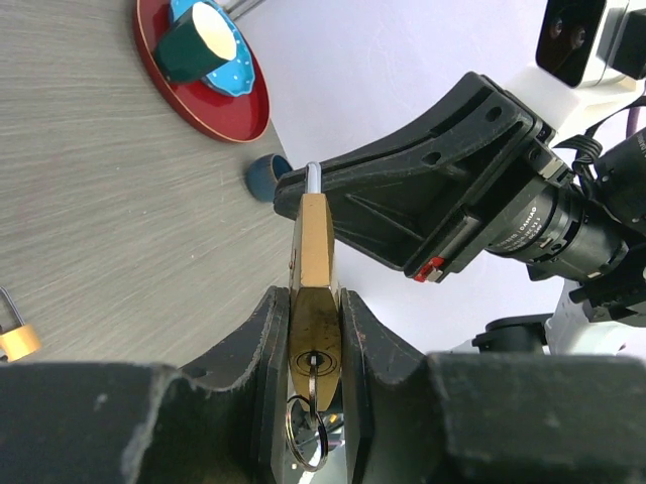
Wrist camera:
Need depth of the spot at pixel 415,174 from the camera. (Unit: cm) Approximately 19.2 cm.
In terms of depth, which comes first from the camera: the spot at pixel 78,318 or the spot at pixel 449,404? The spot at pixel 449,404 sits closer.
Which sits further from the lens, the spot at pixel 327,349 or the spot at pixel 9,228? The spot at pixel 9,228 is the farther one.
